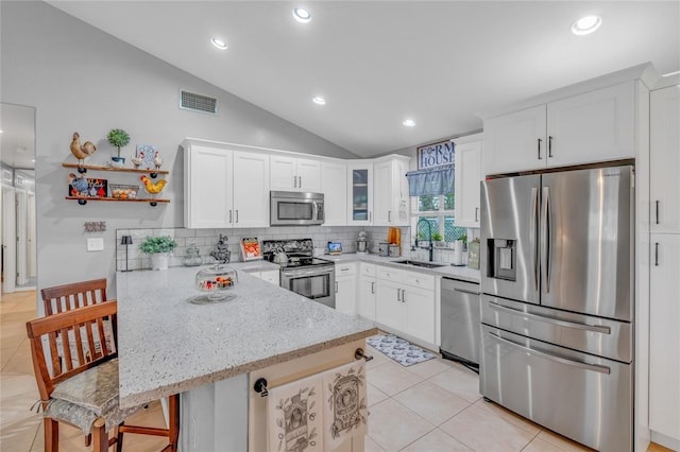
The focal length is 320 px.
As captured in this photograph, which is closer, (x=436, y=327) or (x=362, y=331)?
(x=362, y=331)

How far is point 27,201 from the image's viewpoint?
6.71 meters

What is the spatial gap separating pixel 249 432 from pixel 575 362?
2100mm

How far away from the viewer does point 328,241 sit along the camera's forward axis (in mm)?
4875

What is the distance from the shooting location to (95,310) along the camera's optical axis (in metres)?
1.68

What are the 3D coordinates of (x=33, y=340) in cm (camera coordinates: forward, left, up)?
(141, 137, -51)

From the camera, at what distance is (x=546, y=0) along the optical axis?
6.23ft

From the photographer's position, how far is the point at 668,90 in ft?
6.55

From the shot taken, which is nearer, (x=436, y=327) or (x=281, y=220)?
(x=436, y=327)

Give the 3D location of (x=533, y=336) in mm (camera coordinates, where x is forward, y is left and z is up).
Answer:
(2268, -1393, -797)

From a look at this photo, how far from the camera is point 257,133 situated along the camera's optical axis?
4203 mm

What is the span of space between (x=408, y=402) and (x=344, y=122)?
326 centimetres

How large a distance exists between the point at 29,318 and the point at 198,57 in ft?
15.0

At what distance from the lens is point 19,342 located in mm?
3805

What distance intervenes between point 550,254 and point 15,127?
18.8 ft

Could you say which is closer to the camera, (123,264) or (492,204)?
(492,204)

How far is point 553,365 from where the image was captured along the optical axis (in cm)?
218

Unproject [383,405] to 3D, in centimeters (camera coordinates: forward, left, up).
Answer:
(255, -35, -145)

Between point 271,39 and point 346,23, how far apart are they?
0.76 m

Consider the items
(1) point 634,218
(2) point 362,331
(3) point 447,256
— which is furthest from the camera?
(3) point 447,256

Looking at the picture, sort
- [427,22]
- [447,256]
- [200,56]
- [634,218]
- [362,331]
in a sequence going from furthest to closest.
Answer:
1. [447,256]
2. [200,56]
3. [427,22]
4. [634,218]
5. [362,331]

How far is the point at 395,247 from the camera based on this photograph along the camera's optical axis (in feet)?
15.1

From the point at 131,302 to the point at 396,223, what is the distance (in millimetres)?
3241
